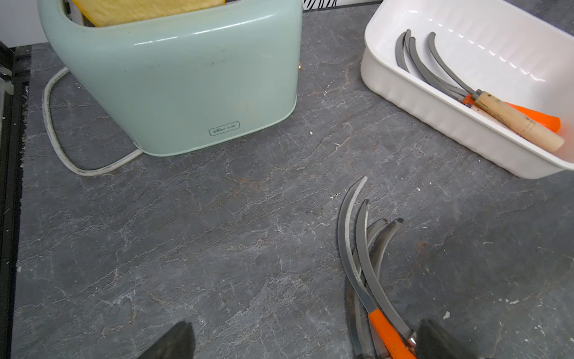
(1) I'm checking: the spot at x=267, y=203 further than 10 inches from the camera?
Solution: Yep
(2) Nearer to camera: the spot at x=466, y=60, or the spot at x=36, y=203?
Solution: spot at x=36, y=203
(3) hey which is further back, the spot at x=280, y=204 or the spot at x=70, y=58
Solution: spot at x=280, y=204
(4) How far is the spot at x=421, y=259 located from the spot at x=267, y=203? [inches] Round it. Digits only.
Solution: 9
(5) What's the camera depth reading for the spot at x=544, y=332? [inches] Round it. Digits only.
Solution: 11
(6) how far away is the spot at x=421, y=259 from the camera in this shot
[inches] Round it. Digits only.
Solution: 12
